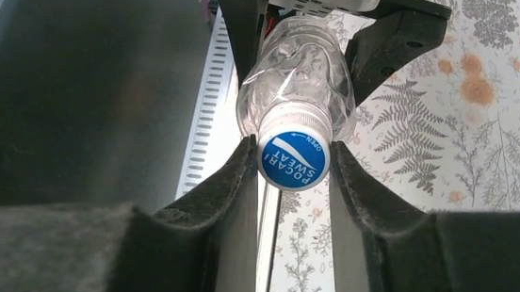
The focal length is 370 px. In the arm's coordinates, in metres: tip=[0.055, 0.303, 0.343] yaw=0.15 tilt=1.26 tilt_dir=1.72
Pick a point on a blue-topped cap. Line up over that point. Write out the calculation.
Blue-topped cap: at (292, 157)
Where the gripper would land: (297, 147)
Gap right in the picture ≈ -0.002 m
Gap up in the picture ≈ -0.006 m
Picture right, in the arm's axes = (cos(yaw), sin(yaw)) = (cos(0.15), sin(0.15)) = (0.989, 0.149)
Picture up, in the arm's axes = (-sin(yaw), cos(yaw)) = (-0.149, 0.989)
Move = gap right * picture right + gap up * picture up = -0.002 * (0.989, 0.149) + (-0.006) * (-0.149, 0.989) = (-0.001, -0.006) m
Target = tip + move = (0.055, 0.303) + (-0.001, -0.006) = (0.054, 0.297) m
Distance to move = sqrt((-0.001)^2 + (-0.006)^2) = 0.006 m
Lined up already (within 0.02 m)? 0.006 < 0.02, so yes
